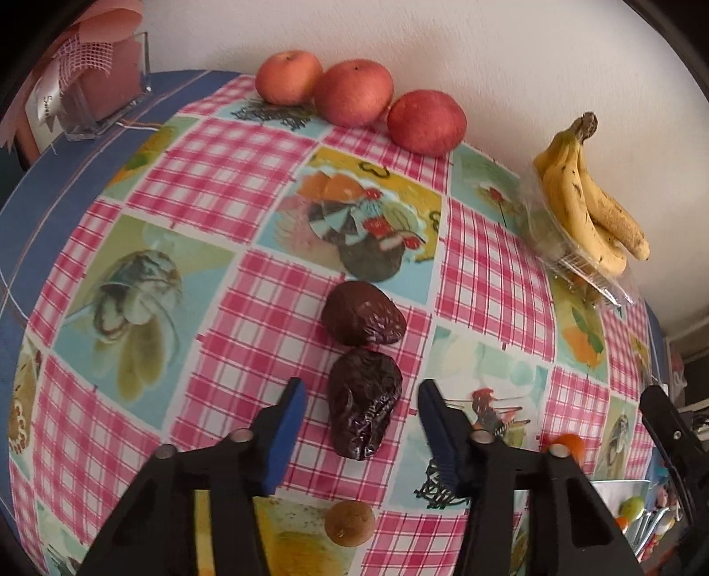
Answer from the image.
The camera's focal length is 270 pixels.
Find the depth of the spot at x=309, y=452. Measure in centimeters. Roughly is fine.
It's about 13 cm away.
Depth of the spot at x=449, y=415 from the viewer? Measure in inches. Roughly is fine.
Its depth is about 3 in.
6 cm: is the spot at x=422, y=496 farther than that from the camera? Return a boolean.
True
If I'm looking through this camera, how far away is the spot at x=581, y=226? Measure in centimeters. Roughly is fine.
The camera is 17 cm from the spot at x=581, y=226.
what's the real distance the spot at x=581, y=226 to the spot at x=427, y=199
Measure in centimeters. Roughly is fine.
I get 14 cm.
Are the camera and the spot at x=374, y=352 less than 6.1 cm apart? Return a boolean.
False
